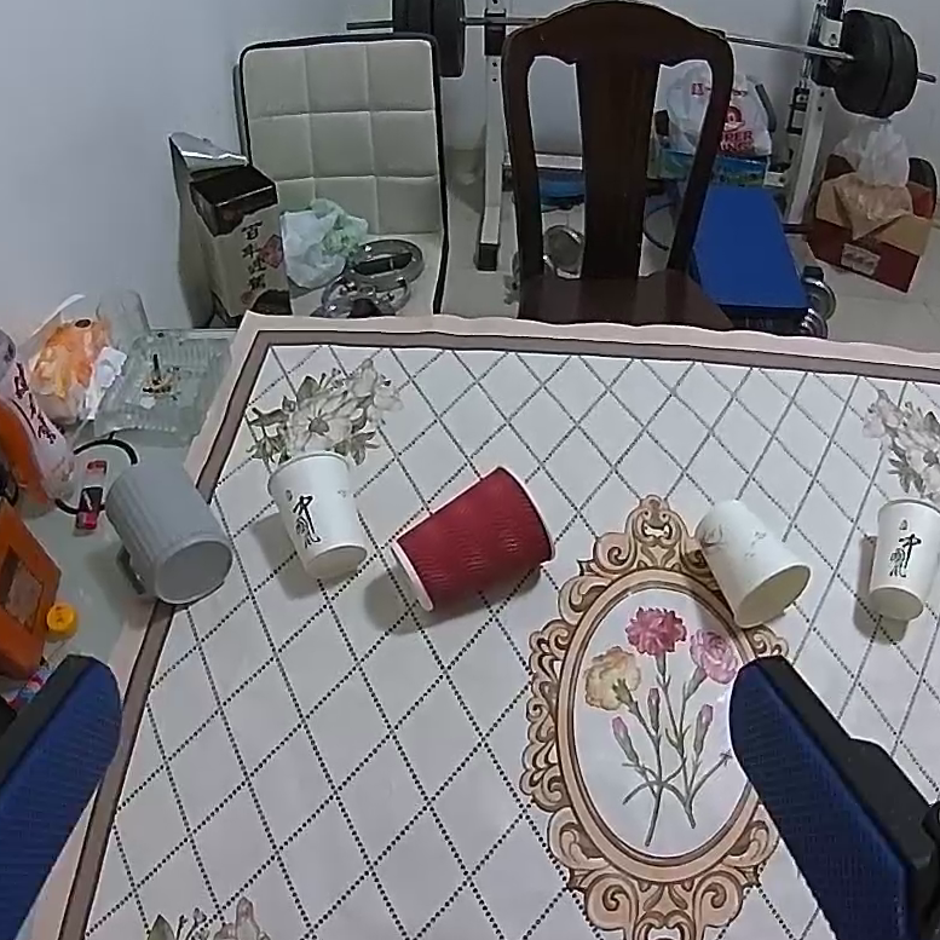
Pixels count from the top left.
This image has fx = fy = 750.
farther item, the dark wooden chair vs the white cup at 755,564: The dark wooden chair.
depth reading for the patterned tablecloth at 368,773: 490 mm.
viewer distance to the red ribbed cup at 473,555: 540 mm.
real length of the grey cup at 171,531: 124 mm.
